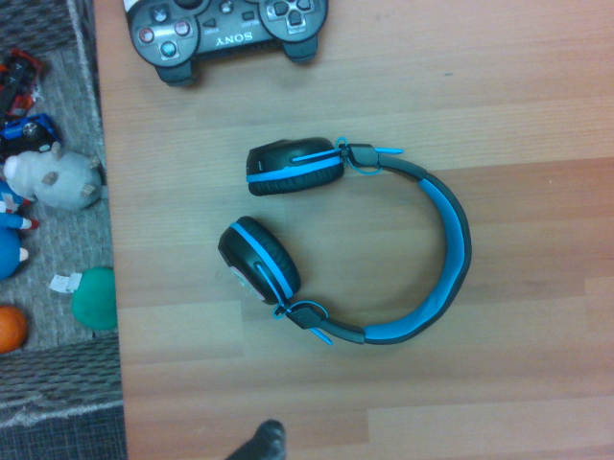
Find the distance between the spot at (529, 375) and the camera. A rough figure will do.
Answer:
0.41 meters.
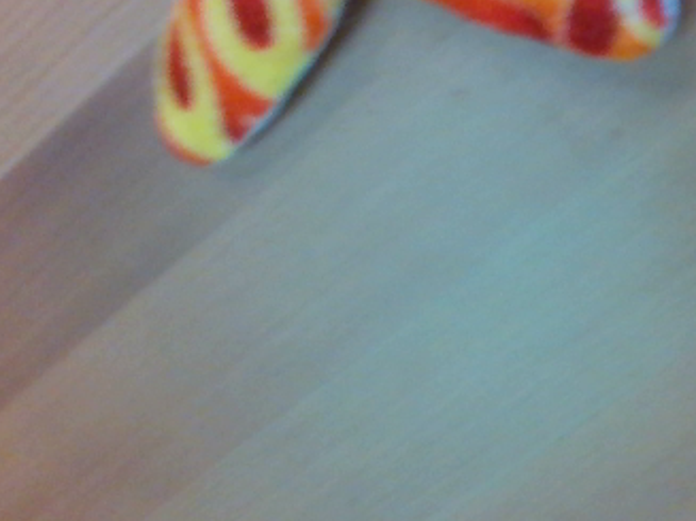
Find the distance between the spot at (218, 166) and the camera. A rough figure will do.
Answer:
0.30 meters.
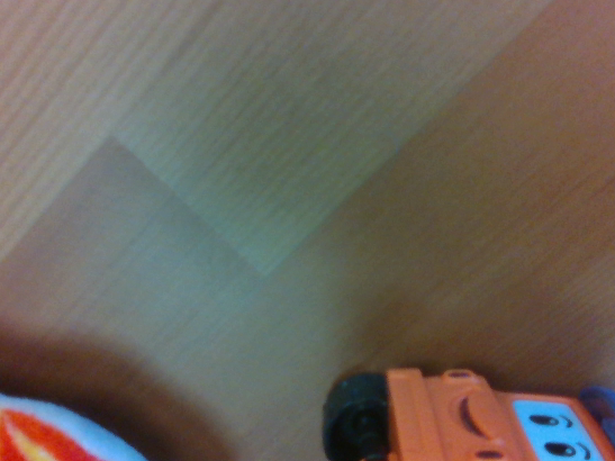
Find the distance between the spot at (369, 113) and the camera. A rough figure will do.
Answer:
0.10 meters.
